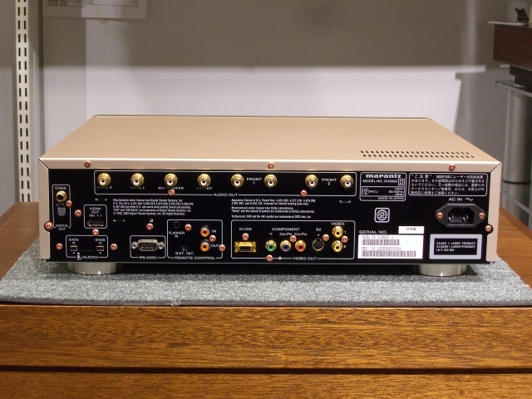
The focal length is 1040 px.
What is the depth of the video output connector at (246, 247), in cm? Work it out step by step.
Edges: (234, 247), (256, 247)
True size ~ 2.1 cm
Size in pixels = 256 - 234 = 22 px
Depth = focal length * true size / size in pixels = 1040 * 2.1 / 22 = 99.3 cm
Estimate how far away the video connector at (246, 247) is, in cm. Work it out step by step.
Edges: (233, 247), (256, 247)
True size ~ 2.2 cm
Size in pixels = 256 - 233 = 23 px
Depth = focal length * true size / size in pixels = 1040 * 2.2 / 23 = 99.5 cm
